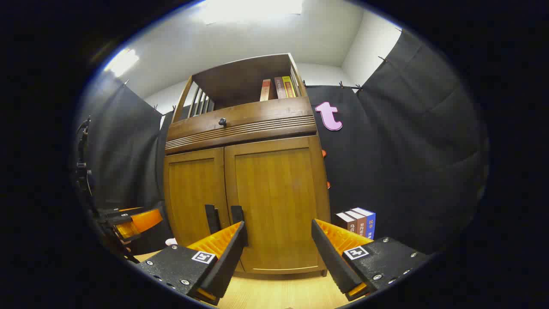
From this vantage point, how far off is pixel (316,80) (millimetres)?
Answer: Somewhere near 1687 millimeters.
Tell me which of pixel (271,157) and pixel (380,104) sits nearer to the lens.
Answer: Pixel (271,157) is nearer.
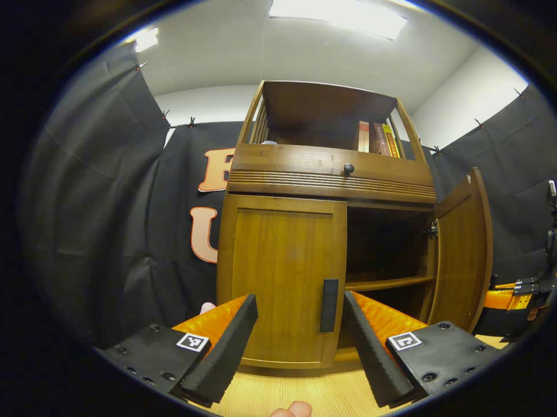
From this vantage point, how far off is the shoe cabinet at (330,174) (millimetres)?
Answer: Somewhere near 425 millimeters.
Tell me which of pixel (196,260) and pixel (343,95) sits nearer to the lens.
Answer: Pixel (343,95) is nearer.
